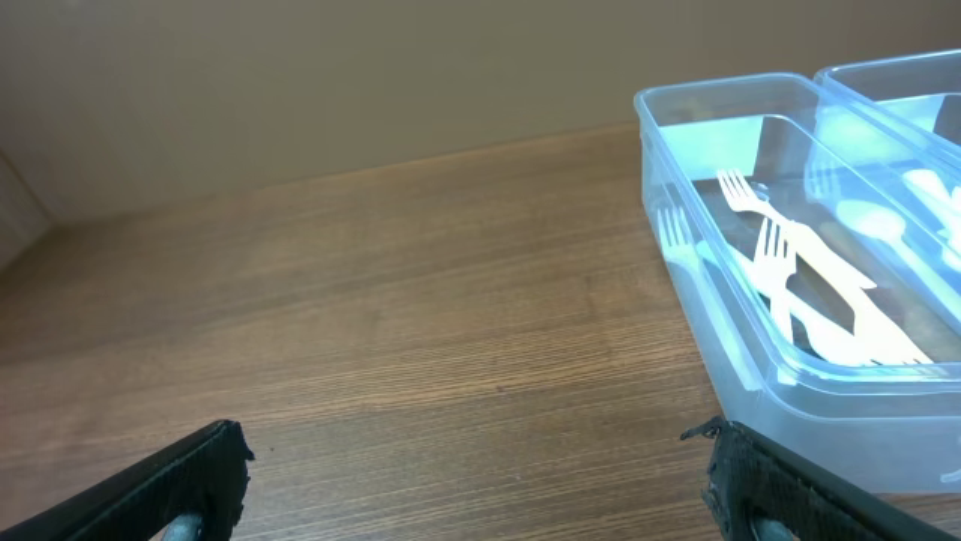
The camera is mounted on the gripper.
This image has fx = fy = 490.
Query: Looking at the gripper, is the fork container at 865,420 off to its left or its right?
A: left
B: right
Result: B
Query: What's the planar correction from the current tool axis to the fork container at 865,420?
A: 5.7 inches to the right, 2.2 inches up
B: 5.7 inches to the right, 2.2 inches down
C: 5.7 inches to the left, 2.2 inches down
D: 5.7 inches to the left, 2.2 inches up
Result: B
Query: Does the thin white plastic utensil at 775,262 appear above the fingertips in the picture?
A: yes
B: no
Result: A
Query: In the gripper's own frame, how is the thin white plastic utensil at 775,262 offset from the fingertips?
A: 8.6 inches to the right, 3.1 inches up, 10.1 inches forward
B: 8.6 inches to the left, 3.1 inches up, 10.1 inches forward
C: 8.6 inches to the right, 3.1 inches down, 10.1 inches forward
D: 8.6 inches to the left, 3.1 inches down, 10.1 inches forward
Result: C
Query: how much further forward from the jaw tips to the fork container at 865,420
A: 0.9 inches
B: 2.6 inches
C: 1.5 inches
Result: B
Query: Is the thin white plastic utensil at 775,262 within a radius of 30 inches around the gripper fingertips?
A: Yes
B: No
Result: A
